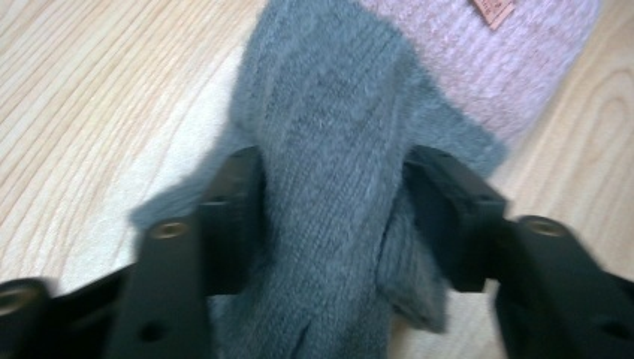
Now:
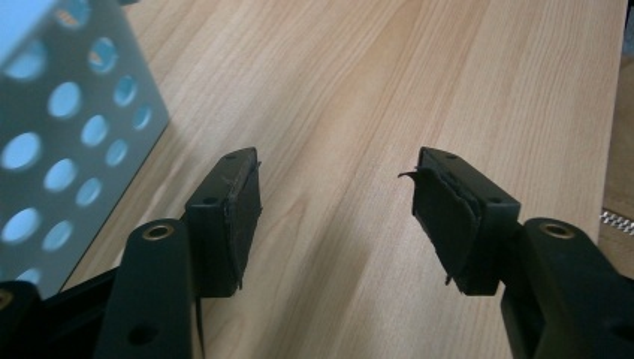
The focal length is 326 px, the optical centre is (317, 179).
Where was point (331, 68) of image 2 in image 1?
out of view
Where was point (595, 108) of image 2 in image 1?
out of view
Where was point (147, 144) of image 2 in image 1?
out of view
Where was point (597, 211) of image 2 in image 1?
out of view
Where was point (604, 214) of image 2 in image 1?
out of view
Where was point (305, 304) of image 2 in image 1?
out of view
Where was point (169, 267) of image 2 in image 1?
on the gripper
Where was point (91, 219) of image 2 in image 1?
out of view
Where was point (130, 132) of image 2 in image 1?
out of view
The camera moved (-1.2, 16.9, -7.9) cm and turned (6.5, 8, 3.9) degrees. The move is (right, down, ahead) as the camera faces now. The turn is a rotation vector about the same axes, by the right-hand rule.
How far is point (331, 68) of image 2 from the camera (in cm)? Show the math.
Same point in image 1: out of view, so can't triangulate
Estimated depth ≈ 15.8 cm
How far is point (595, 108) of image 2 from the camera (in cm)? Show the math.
Same point in image 1: out of view, so can't triangulate
Estimated depth ≈ 17.2 cm
